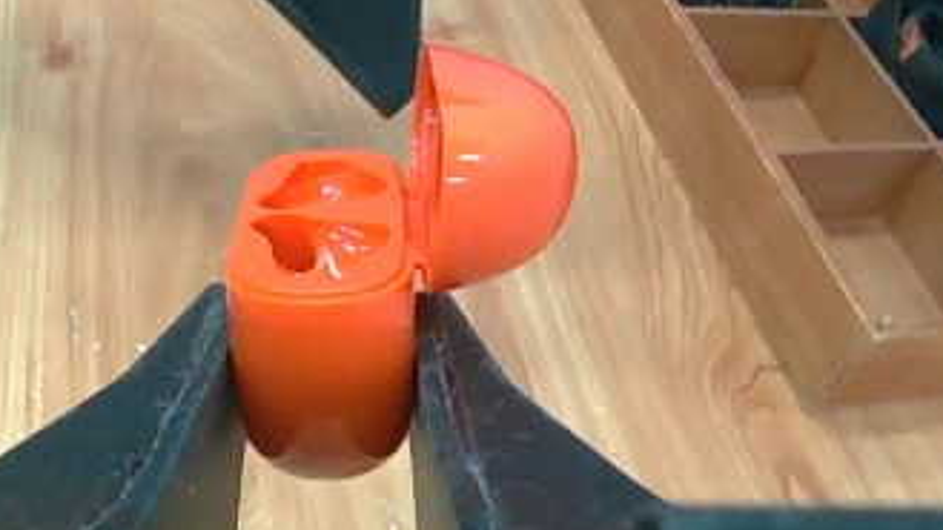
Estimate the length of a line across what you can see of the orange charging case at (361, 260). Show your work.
Actual span ~ 4.9 cm
Edge pixels: (244, 420), (504, 67)
Span in pixels = sqrt((504 - 244)**2 + (420 - 67)**2) = 438 px
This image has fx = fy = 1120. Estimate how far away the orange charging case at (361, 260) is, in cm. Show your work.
Distance from the camera = focal length * actual span / span in pixels = 1120 * 4.9 / 438 = 12.5 cm
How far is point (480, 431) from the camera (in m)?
0.095
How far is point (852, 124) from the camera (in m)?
0.502
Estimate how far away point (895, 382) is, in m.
0.404
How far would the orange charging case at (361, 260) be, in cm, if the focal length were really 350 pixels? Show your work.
Distance from the camera = focal length * actual span / span in pixels = 350 * 4.9 / 438 = 3.9 cm
